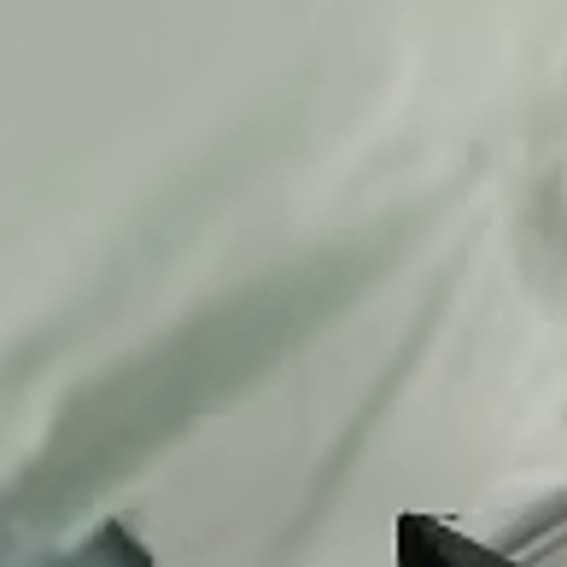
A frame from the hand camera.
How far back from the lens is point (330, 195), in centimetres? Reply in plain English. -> Point (330, 195) sits 34.2 cm from the camera.
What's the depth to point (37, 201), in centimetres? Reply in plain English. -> The camera sees point (37, 201) at a depth of 27.5 cm.
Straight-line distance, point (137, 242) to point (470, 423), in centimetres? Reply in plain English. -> A string stretched from point (137, 242) to point (470, 423) would measure 17.9 cm.
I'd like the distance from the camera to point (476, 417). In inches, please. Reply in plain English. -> Seen from the camera, point (476, 417) lies at a depth of 17.6 in.
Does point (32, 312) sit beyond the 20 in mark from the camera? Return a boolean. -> false
